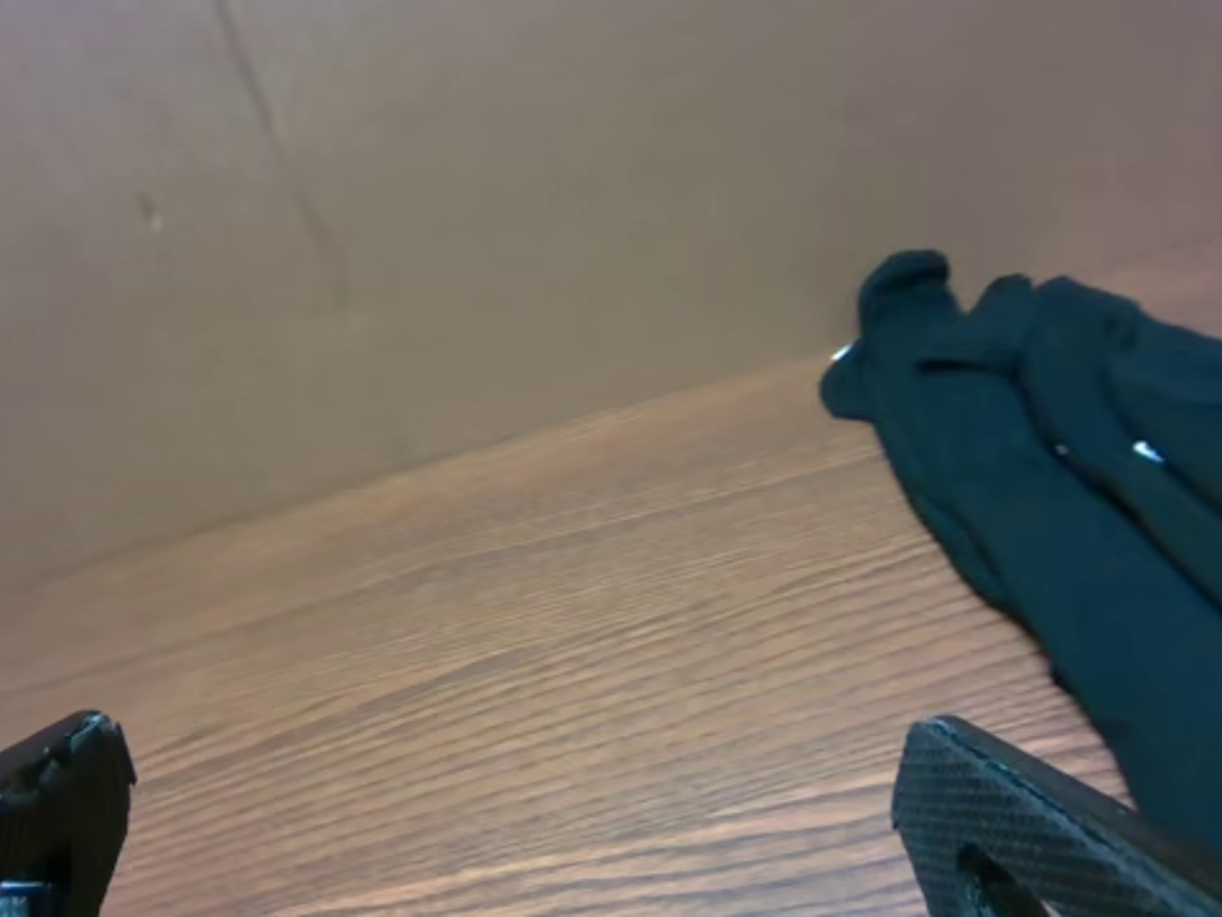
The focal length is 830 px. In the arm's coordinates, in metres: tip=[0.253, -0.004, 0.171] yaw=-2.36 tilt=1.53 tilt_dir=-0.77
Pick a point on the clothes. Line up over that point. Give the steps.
Clothes: at (1131, 510)
Spot straight below the gripper: below the image
Gap right in the image ≈ 0.207 m
Gap up in the image ≈ 0.216 m
Image right, in the arm's axes = (cos(yaw), sin(yaw)) = (cos(-2.36), sin(-2.36)) = (-0.710, -0.704)
Image up, in the arm's axes = (-sin(yaw), cos(yaw)) = (0.704, -0.710)
Move = gap right × image right + gap up × image up = 0.207 × (-0.710, -0.704) + 0.216 × (0.704, -0.710) = (0.005, -0.299) m
Target = tip + move = (0.253, -0.004) + (0.005, -0.299) = (0.258, -0.303) m
Length of the move = √(0.005² + (-0.299)²) = 0.299 m
Lined up before moving (within 0.02 m)? 0.299 ≥ 0.02, so no
